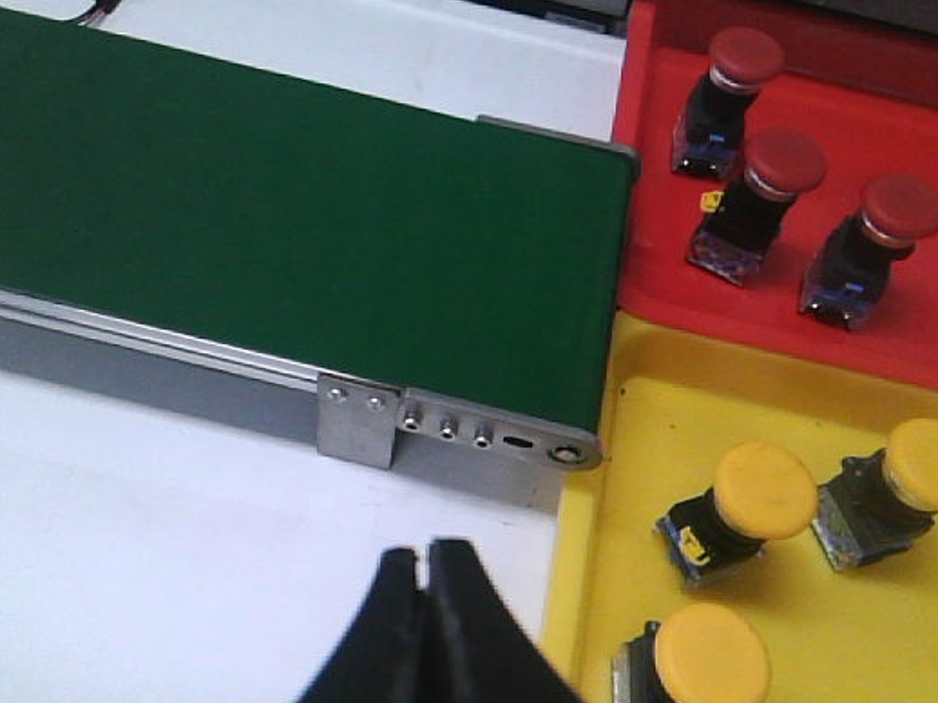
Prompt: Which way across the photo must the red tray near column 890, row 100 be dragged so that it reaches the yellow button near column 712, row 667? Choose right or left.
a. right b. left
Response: b

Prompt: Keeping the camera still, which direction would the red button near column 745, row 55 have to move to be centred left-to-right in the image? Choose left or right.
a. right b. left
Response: b

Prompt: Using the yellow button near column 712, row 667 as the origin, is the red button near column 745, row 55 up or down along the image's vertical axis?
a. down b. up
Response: b

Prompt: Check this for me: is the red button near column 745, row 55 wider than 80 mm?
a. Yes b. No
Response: b

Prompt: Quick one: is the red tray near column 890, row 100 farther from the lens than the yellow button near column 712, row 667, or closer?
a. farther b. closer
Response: a

